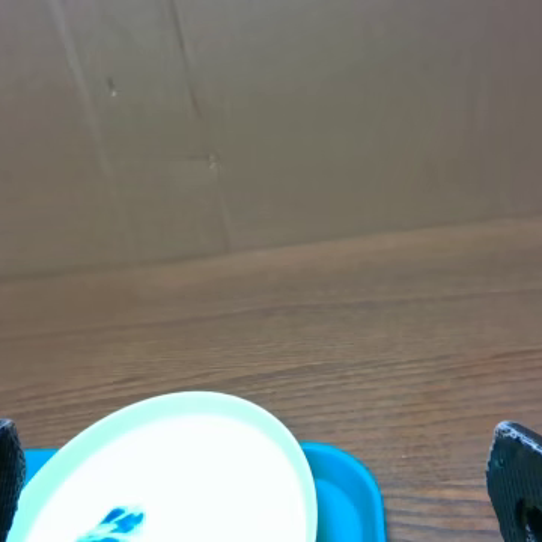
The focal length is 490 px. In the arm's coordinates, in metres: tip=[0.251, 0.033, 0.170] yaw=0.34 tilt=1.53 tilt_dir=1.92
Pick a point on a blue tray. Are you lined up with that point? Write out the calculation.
Blue tray: pixel (350, 494)
Going straight down, the gripper lands: below the picture
Offset right in the picture ≈ 0.021 m
Offset up in the picture ≈ 0.127 m
Picture right, in the arm's axes = (cos(yaw), sin(yaw)) = (cos(0.34), sin(0.34)) = (0.943, 0.333)
Picture up, in the arm's axes = (-sin(yaw), cos(yaw)) = (-0.333, 0.943)
Move = offset right · picture right + offset up · picture up = 0.021 · (0.943, 0.333) + 0.127 · (-0.333, 0.943) = (-0.022, 0.127) m
Target = tip + move = (0.251, 0.033) + (-0.022, 0.127) = (0.229, 0.160) m
Distance to move = √((-0.022)² + 0.127²) = 0.129 m
Lined up (within 0.02 m)? 0.129 ≥ 0.02, so no
